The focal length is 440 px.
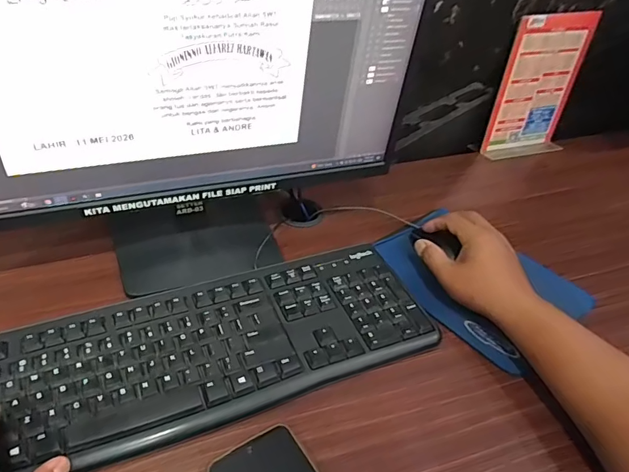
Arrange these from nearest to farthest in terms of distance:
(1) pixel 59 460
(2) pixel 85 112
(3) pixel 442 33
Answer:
(1) pixel 59 460, (2) pixel 85 112, (3) pixel 442 33

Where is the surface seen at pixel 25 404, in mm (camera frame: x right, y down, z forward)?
(-241, 141, 332)

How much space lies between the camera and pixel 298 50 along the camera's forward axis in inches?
16.79

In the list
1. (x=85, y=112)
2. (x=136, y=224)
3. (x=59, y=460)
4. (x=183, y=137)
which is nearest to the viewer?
(x=59, y=460)

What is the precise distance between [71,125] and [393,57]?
0.33 metres

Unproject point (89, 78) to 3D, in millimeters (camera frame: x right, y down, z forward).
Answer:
(-199, -139, 362)

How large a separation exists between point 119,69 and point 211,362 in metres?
0.28

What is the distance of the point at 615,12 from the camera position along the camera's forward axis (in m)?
0.81

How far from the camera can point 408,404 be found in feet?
1.34

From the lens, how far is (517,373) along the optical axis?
0.46 metres

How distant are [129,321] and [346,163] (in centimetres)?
30.7

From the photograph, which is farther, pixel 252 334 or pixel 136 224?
pixel 136 224

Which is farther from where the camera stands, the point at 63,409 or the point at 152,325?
the point at 152,325

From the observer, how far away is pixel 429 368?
0.44 meters

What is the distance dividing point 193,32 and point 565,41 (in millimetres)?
608

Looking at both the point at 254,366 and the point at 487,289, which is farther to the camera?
the point at 487,289

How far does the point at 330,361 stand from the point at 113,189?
0.28 metres

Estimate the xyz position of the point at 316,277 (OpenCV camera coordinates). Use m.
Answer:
(-0.001, 0.046, 0.489)

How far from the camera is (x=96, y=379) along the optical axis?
35.9 cm

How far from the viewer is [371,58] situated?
467 mm

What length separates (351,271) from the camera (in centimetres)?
50.5

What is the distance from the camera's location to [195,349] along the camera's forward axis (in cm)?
39.7

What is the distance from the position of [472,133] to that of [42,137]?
677 millimetres
